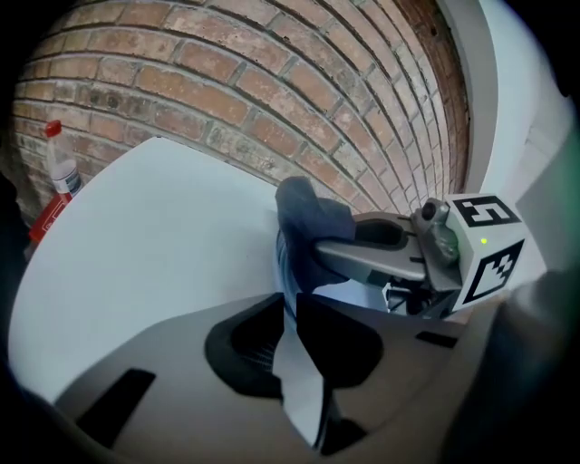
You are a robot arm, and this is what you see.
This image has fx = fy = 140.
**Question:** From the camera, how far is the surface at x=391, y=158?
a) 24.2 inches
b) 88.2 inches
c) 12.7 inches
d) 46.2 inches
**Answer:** c

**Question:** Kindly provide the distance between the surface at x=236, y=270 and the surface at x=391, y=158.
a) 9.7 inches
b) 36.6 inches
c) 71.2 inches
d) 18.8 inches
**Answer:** d

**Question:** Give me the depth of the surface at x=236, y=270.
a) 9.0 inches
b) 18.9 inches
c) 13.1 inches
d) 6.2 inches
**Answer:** d

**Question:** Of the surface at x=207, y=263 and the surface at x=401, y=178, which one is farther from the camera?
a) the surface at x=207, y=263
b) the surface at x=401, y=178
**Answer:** b

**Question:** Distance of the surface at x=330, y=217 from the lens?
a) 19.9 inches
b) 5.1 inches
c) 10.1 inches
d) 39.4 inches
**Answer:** b

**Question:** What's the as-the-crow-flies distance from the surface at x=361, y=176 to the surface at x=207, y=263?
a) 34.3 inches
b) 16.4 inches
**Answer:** b

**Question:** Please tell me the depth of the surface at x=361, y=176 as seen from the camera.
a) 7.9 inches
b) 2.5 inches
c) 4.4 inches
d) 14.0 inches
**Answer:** d

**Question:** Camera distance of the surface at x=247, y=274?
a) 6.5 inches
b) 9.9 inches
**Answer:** a

